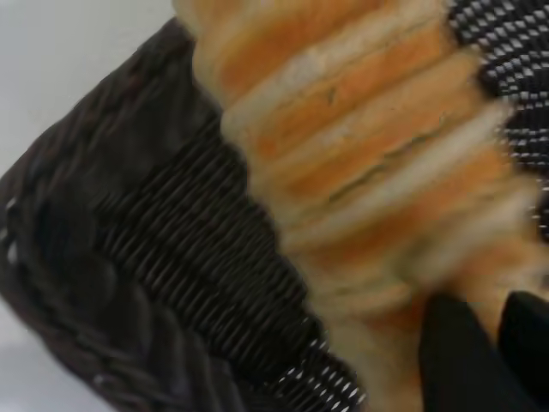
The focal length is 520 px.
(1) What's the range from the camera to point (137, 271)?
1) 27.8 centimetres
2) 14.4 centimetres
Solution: 1
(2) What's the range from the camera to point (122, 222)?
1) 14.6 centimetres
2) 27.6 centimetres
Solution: 2
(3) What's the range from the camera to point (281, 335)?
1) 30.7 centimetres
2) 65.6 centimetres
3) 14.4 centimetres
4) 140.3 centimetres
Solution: 1
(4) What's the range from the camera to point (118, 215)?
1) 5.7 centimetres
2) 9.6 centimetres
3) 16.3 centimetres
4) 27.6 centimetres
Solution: 4
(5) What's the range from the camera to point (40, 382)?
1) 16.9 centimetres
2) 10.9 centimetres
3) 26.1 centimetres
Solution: 3
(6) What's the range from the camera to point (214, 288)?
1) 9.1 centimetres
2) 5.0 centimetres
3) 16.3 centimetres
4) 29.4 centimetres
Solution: 4
